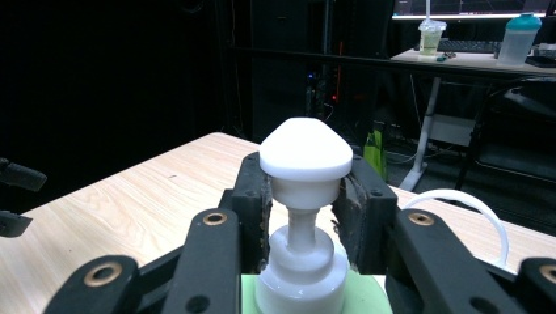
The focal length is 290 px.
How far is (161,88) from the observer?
1.447 metres

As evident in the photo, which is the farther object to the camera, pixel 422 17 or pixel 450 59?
pixel 422 17

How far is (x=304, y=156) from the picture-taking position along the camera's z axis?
0.286 ft

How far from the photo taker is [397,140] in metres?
2.041

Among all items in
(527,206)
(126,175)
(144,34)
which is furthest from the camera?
(527,206)

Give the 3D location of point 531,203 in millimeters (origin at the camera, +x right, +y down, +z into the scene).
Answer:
(1298, 239, 1445)

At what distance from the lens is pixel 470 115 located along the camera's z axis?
151.6 centimetres

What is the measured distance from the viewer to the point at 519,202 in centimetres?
145.4

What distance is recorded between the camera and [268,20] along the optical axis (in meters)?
1.588

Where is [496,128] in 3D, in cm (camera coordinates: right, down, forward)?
(84.7, -10.8, 109.4)

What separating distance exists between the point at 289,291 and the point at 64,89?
1340mm

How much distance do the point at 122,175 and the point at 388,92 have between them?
181.6 centimetres

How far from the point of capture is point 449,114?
154.8 centimetres

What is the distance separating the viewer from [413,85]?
5.911 ft

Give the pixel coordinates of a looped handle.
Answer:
[460,196]

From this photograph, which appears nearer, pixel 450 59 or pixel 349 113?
pixel 450 59

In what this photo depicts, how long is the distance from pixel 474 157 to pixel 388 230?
1.248 metres

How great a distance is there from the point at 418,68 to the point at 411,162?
1.034 m
